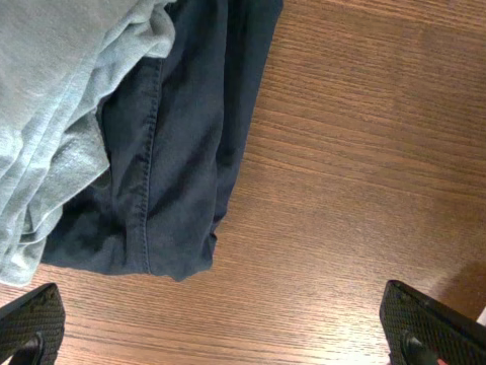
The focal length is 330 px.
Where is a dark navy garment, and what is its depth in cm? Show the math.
Pixel: (137, 226)
Edges: (101, 113), (242, 155)
Span in pixels = sqrt((242 - 101)**2 + (155 - 113)**2) = 147 px
True span ~ 8.3 cm
Depth = focal length * true span / span in pixels = 330 * 8.3 / 147 = 18.6 cm
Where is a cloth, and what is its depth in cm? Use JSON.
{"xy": [13, 65], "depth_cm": 11.9}
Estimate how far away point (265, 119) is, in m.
0.212
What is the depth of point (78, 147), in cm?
15.8
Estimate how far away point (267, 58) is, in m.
0.203
